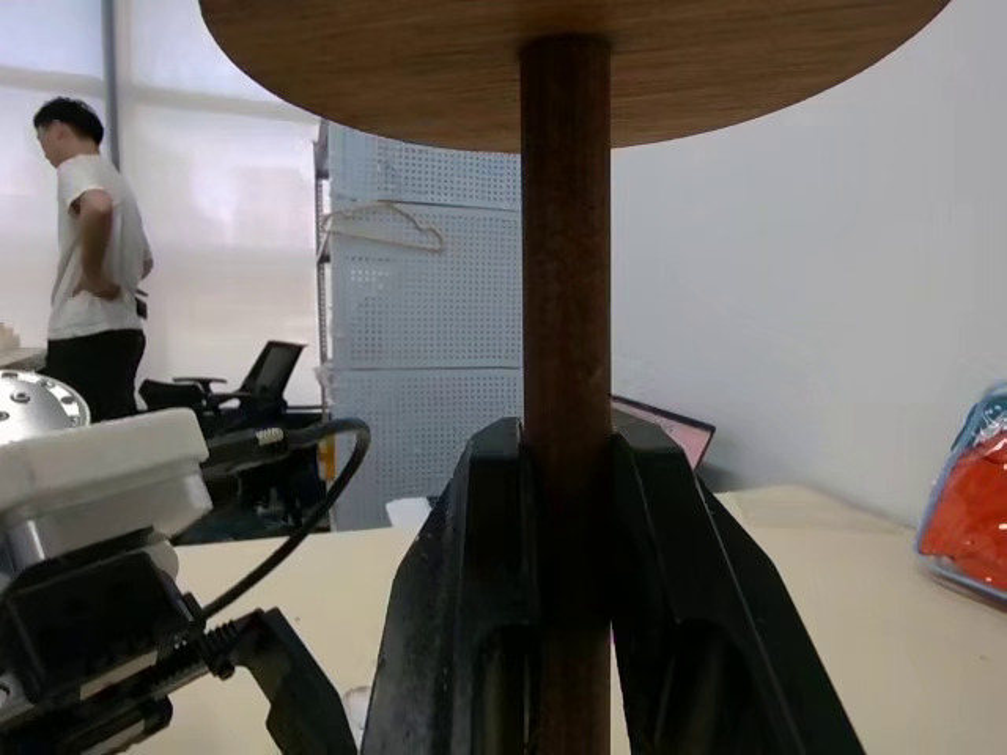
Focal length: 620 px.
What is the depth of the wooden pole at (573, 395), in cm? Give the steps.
Real size: about 1.1 cm
Endpoints: (524, 395), (609, 395)
Size in the image = 609 - 524 = 85 px
Depth = focal length * real size / size in the image = 620 * 1.1 / 85 = 8.0 cm
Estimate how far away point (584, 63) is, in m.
0.09
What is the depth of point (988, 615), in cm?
50.8
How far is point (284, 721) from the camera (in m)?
0.18
